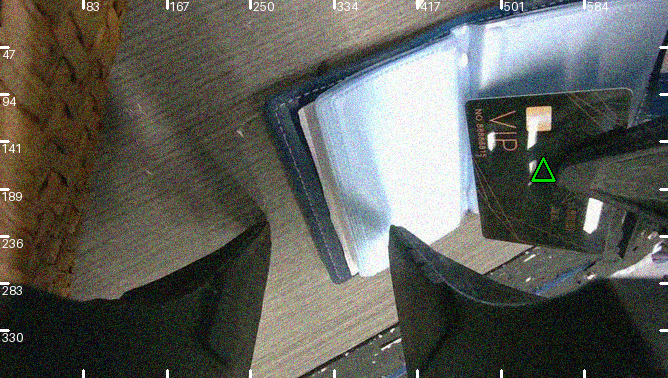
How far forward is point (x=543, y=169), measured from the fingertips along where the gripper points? 0.016m
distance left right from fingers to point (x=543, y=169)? Right 0.092m
